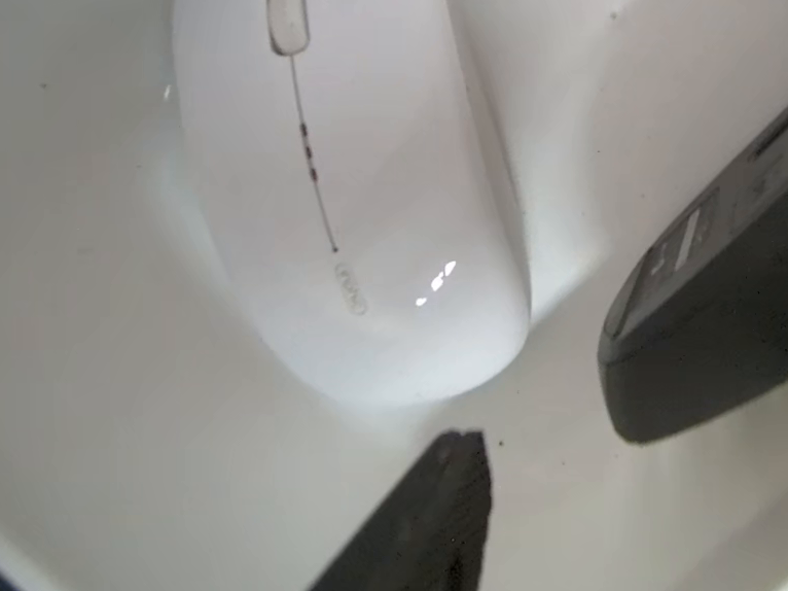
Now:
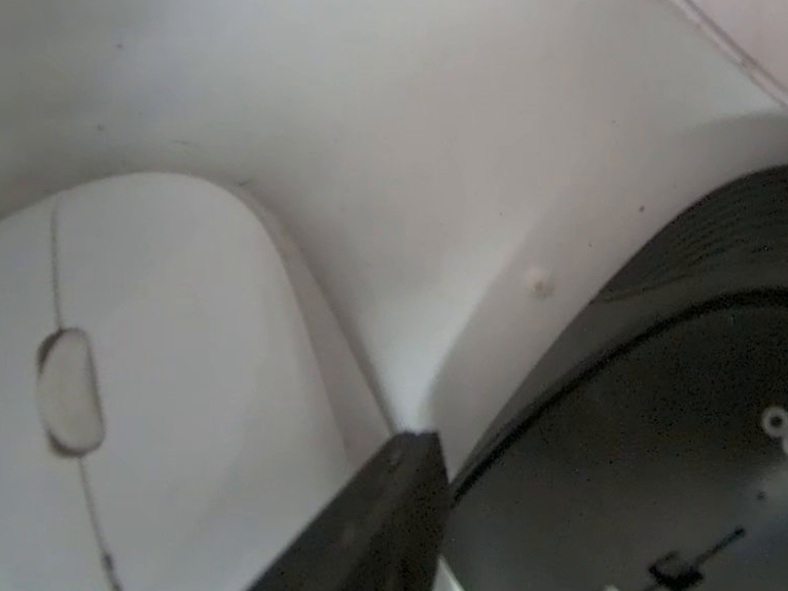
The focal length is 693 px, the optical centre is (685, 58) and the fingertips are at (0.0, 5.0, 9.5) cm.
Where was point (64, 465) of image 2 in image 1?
[280, 61]
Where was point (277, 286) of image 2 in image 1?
out of view
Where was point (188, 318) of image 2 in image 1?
out of view
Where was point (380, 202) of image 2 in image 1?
out of view
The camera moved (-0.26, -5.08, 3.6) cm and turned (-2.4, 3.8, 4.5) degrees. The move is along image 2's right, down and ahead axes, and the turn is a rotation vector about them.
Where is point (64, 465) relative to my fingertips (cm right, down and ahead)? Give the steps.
In image 1: (280, 61)
Lens distortion: small
Without the rotation = (280, 61) rotated by (2.4, -3.8, -4.5) degrees = (216, 66)
Shift in y = 66 - 465 = -399 px
Pixels from centre = 66 - 58 = 8 px
Depth = (focal length * move down - pixels from centre * move ahead) / shift = (693 * (-5.08) - 8 * 3.6) / (-399) = (-3520.44 - 28.8) / (-399) = -3549.24 / (-399) = 8.9 cm
Right of the camera: about -8.0 cm
Down from the camera: about 4.9 cm
From the fingertips = (right, down, depth) - fingertips = (-8.0, 4.9, 8.9) - (0.0, 5.0, 9.5) = (-8.0, -0.1, -0.6) cm
Between the fingers? no
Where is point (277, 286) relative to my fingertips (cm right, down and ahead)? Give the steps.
In image 1: out of view, so can't triangulate
Estimated depth: about 11.3 cm
Right of the camera: about -6.7 cm
Down from the camera: about 3.5 cm
From the fingertips = (right, down, depth) - fingertips = (-6.7, 3.5, 11.3) - (0.0, 5.0, 9.5) = (-6.7, -1.5, 1.8) cm
Between the fingers? no
